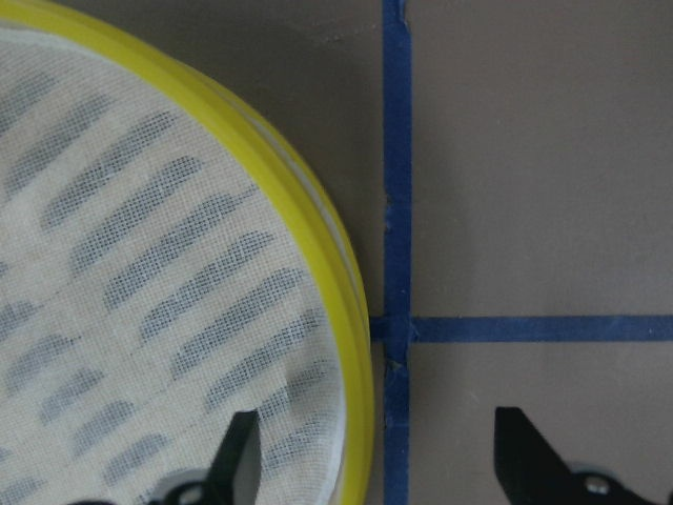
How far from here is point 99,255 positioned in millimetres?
159

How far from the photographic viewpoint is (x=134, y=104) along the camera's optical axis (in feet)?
0.477

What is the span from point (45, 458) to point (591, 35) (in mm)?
239

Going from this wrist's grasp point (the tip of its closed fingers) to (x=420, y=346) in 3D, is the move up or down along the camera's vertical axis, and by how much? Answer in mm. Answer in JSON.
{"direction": "up", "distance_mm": 23}

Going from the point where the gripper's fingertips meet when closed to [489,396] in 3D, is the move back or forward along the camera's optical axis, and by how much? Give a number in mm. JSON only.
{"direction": "forward", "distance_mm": 27}

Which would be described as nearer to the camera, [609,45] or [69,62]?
[69,62]

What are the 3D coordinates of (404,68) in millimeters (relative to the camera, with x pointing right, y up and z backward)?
(23, 64, -167)

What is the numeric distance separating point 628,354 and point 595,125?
0.085m

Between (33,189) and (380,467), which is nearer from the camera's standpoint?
(33,189)

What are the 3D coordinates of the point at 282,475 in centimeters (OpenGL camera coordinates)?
(-1.9, -7.5, -16.7)

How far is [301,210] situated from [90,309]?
8.9 centimetres

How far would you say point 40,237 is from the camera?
15.9 centimetres

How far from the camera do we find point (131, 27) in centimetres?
16.9

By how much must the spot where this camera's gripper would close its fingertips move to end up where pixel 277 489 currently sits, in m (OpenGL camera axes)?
(-0.033, -0.023, -0.007)

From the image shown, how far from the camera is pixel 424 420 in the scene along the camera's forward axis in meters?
0.190

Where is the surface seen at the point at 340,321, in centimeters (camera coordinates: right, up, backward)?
(0.1, -1.9, -13.5)

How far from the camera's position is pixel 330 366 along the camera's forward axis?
0.514ft

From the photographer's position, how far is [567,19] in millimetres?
163

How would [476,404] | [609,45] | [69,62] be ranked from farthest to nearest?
[476,404]
[609,45]
[69,62]

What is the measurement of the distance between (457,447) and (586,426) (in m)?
0.050

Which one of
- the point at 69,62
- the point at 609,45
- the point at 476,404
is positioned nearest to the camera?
the point at 69,62

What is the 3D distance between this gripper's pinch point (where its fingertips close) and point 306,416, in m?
0.023

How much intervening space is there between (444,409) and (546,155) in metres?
0.102

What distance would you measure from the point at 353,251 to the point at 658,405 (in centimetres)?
13.1

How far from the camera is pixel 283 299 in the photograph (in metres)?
0.157

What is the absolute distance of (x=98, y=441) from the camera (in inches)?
6.72

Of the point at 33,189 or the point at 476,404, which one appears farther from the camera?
the point at 476,404
